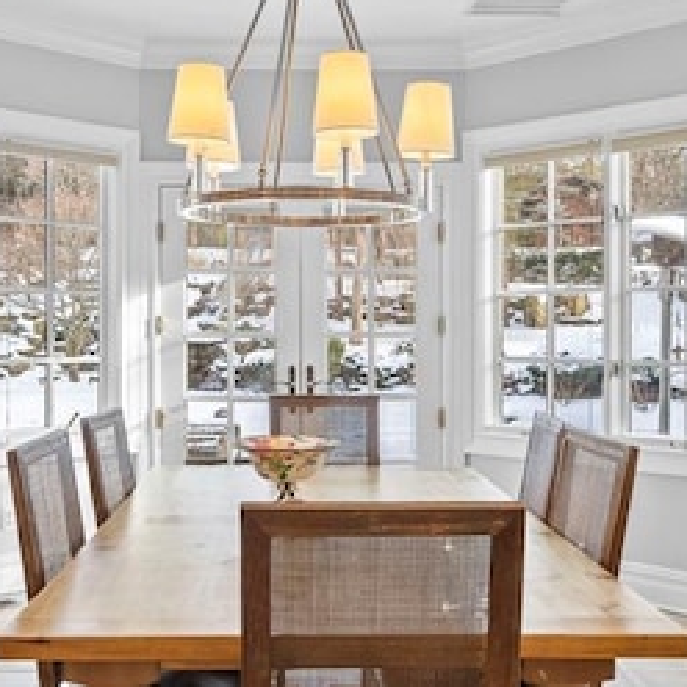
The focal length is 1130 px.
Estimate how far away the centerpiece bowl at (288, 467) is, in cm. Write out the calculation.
Edge pixels: (243, 446), (333, 446)
Actual size ~ 22.0 cm
Size in pixels = 333 - 243 = 90 px
Depth = focal length * actual size / size in pixels = 1130 * 22.0 / 90 = 276.2 cm
